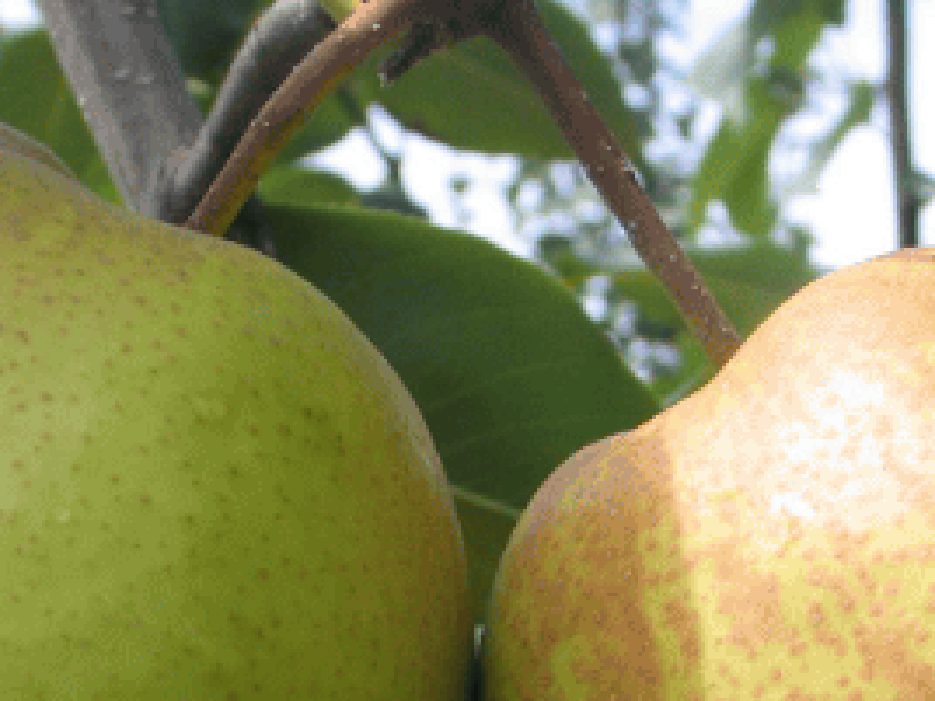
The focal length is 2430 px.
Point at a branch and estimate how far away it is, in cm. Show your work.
Position in the image: (612, 176)
Opposite edges: (507, 1), (727, 357)
Span in the image = √((727 − 507)² + (357 − 1)²) = 418 px
Actual span ≈ 3.5 cm
Depth = focal length × actual span ÷ span in the image = 2430 × 3.5 ÷ 418 = 20.3 cm
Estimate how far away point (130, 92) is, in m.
0.239
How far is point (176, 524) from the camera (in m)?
0.172
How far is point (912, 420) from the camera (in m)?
0.177
